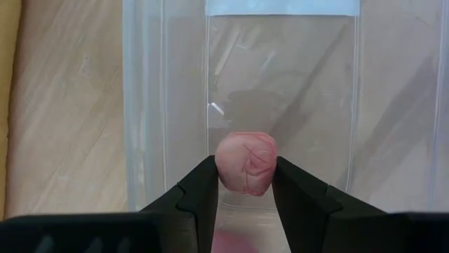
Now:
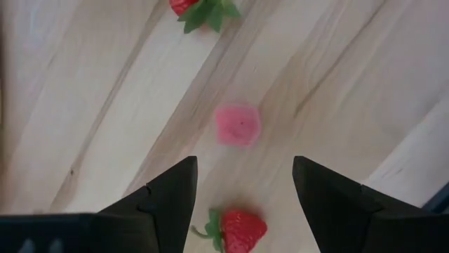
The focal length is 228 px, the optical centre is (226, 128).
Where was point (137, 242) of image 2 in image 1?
on the gripper
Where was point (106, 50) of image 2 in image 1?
out of view
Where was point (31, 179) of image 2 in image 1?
out of view
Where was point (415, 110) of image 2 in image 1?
out of view
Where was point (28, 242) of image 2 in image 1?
on the gripper
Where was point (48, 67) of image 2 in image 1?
out of view
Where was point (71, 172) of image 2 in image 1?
out of view
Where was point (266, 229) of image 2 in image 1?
out of view
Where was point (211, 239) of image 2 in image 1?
out of view
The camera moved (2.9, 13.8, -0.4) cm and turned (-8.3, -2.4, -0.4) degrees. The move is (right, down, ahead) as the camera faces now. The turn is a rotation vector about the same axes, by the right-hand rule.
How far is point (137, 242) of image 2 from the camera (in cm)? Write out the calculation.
In image 1: it moves with the camera, so can't triangulate
Depth by eye ≈ 5.1 cm
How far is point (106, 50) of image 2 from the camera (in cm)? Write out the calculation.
In image 1: out of view, so can't triangulate
Depth by eye ≈ 15.7 cm
